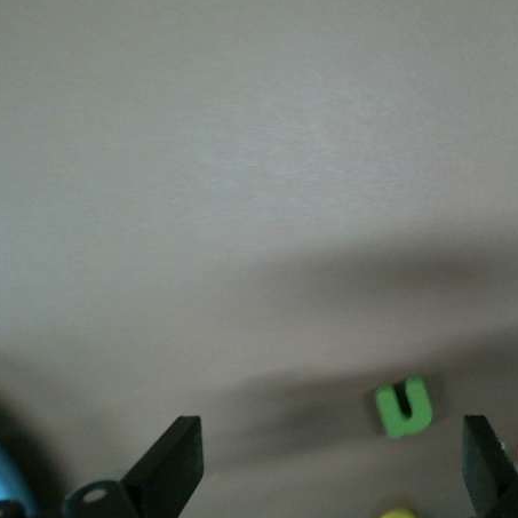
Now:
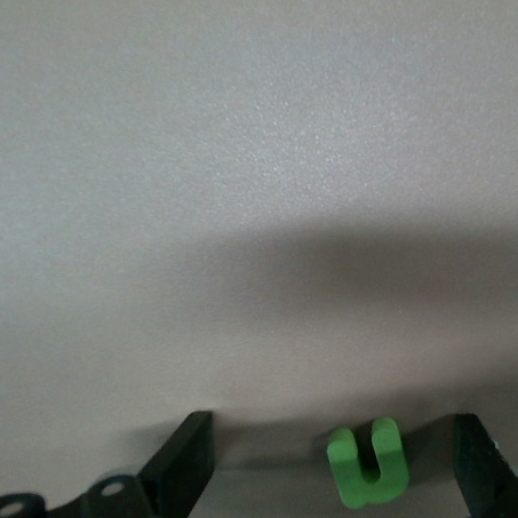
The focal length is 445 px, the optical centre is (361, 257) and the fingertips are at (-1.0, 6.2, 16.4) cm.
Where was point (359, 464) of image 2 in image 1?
[398, 408]
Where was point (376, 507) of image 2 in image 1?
[410, 436]
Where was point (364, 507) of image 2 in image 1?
[401, 437]
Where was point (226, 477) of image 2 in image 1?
[298, 420]
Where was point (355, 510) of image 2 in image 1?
[395, 440]
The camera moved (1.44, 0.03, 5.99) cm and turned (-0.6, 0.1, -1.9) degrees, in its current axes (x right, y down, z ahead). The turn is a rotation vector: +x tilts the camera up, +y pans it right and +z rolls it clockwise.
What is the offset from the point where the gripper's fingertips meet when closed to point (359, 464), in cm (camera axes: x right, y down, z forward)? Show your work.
Match in image 1: (398, 408)
Lens distortion: small
Without the rotation = (398, 408) rotated by (0.6, -0.1, 1.9) degrees = (392, 404)
Disparity in y = 404 - 464 = -60 px
Pixels from centre = 404 - 257 = 147 px
Depth = (focal length * move down - pixels from centre * move ahead) / disparity = (445 * 0.03 - 147 * 5.99) / (-60) = (13.35 - 880.53) / (-60) = -867.18 / (-60) = 14.5 cm
Right of the camera = (x - centre x) * depth / focal length = (359 - 361) * 14.5 / 445 = -0.1 cm
Down from the camera = (y - centre y) * depth / focal length = (464 - 257) * 14.5 / 445 = 6.7 cm
Offset = (right, down, depth) - fingertips = (-0.1, 6.7, 14.5) - (-1.0, 6.2, 16.4) = (0.9, 0.5, -1.9) cm
If I closed now, would that point be between the fingertips? yes
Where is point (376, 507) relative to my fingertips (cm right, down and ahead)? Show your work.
Match in image 1: (410, 436)
Lens distortion: small
Without the rotation = (410, 436) rotated by (0.6, -0.1, 1.9) degrees = (403, 432)
Disparity in y = 432 - 507 = -75 px
Pixels from centre = 432 - 257 = 175 px
Depth = (focal length * move down - pixels from centre * move ahead) / disparity = (445 * 0.03 - 175 * 5.99) / (-75) = (13.35 - 1048.25) / (-75) = -1034.9 / (-75) = 13.8 cm
Right of the camera = (x - centre x) * depth / focal length = (376 - 361) * 13.8 / 445 = 0.5 cm
Down from the camera = (y - centre y) * depth / focal length = (507 - 257) * 13.8 / 445 = 7.8 cm
Offset = (right, down, depth) - fingertips = (0.5, 7.8, 13.8) - (-1.0, 6.2, 16.4) = (1.5, 1.6, -2.6) cm
If I closed now, would that point be between the fingertips? maybe
